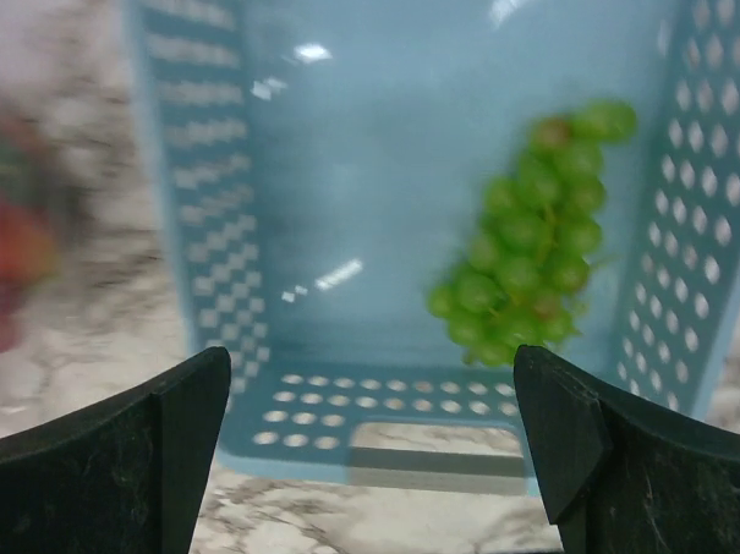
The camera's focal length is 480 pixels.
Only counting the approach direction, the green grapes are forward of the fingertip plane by 7.3 cm.
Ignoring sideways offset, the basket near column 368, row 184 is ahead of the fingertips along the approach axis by 11.8 cm.
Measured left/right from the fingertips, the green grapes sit 6.9 cm to the right.
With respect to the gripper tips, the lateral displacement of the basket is 0.4 cm to the left.
